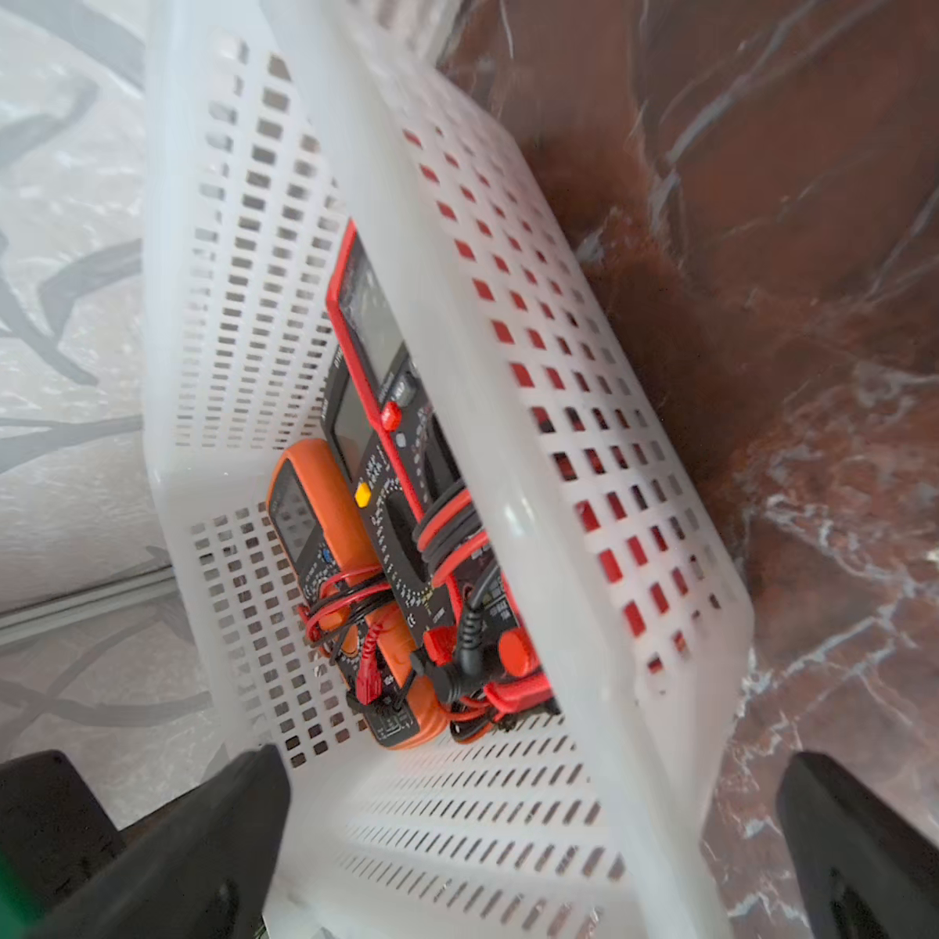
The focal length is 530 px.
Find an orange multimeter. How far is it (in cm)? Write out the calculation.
Pixel: (350, 614)
Opposite edges: (281, 455), (407, 747)
Size in pixels = sqrt((407 - 281)^2 + (747 - 455)^2) = 318 px
True size: about 16.7 cm
Depth = focal length * true size / size in pixels = 530 * 16.7 / 318 = 27.8 cm
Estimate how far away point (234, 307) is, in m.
0.248
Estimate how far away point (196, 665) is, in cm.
72.3
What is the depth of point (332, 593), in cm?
28.6
